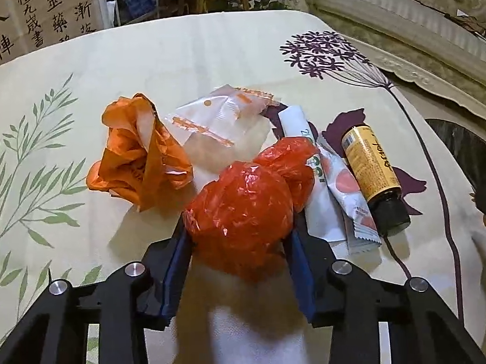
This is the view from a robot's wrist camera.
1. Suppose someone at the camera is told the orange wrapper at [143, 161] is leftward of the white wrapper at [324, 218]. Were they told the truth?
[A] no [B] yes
B
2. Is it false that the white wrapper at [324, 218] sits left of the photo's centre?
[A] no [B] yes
B
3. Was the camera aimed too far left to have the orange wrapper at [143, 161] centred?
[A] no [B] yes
A
